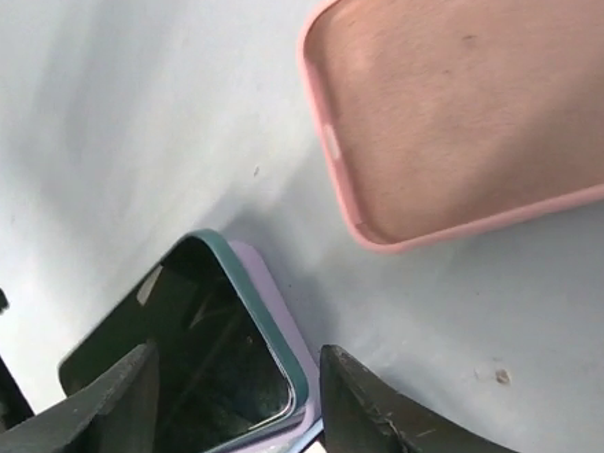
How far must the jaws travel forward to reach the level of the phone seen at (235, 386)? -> The phone seen at (235, 386): 1.4 centimetres.
